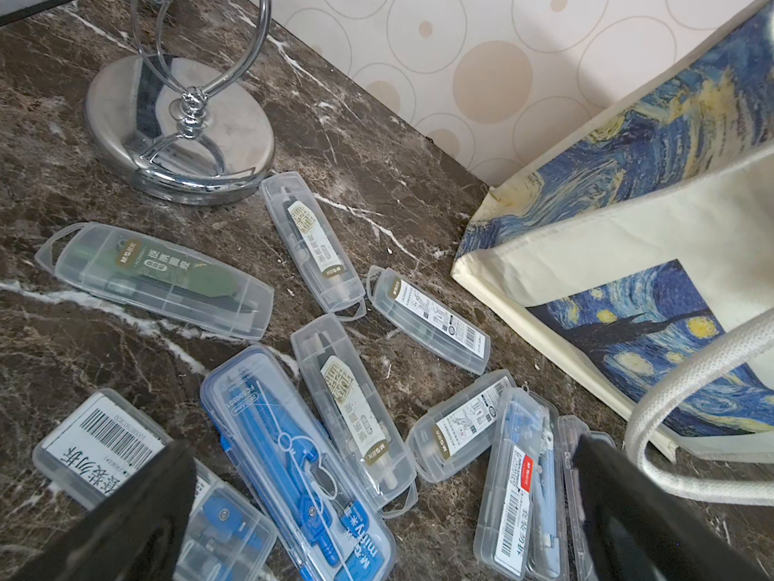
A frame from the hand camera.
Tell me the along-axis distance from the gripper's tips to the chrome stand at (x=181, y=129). 0.254 m
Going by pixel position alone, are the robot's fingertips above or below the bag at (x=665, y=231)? below
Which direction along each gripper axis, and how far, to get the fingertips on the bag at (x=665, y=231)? right 0.204 m / down 0.027 m / forward 0.187 m
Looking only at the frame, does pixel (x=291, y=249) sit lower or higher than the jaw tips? higher
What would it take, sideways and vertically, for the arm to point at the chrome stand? left 0.164 m / up 0.028 m
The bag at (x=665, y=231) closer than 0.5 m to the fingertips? yep
